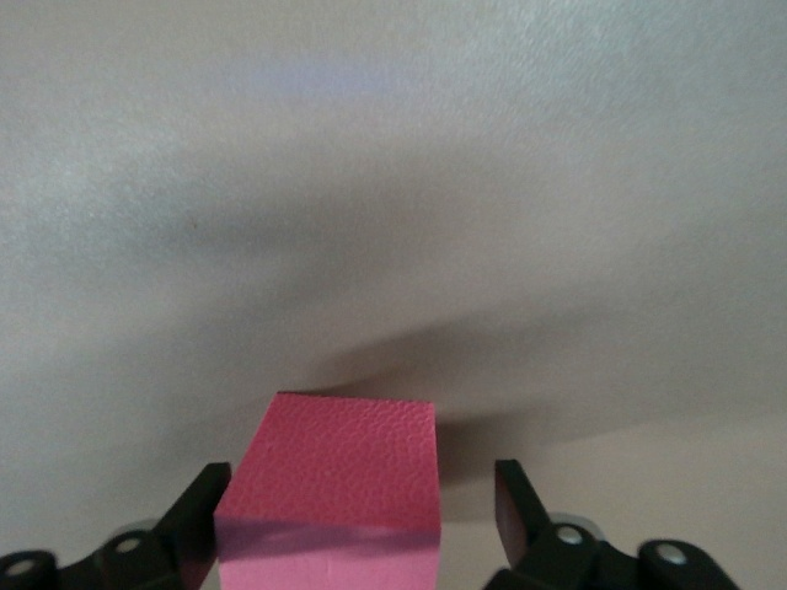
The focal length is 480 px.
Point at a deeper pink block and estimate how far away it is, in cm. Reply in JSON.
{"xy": [328, 507], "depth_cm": 12.7}
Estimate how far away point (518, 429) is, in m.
0.18
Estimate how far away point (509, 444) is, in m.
0.18
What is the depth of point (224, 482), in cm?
14.2
